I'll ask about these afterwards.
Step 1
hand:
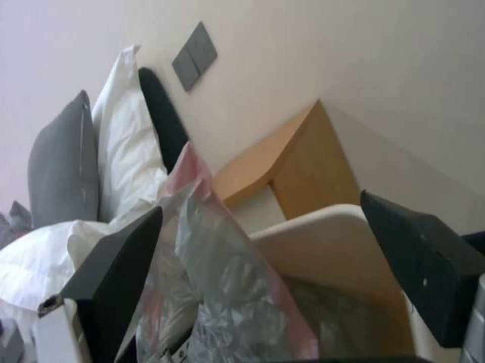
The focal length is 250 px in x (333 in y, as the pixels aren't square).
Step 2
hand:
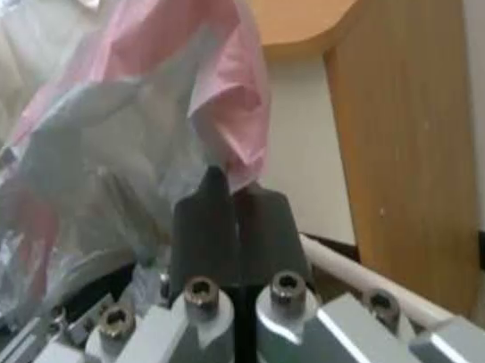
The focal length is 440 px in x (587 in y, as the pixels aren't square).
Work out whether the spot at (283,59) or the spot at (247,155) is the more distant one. The spot at (283,59)
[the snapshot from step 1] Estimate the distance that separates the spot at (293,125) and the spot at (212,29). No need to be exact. 344 mm
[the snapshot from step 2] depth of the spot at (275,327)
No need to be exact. 95 mm
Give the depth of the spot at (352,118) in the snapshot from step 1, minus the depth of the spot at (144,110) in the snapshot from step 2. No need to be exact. 479 mm
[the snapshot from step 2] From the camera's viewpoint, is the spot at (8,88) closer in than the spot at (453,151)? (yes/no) Yes
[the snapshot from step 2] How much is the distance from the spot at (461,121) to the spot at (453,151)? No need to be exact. 40 mm
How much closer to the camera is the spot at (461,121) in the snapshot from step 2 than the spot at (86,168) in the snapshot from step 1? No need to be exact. 140 mm
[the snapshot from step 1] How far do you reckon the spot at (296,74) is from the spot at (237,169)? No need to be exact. 249 mm
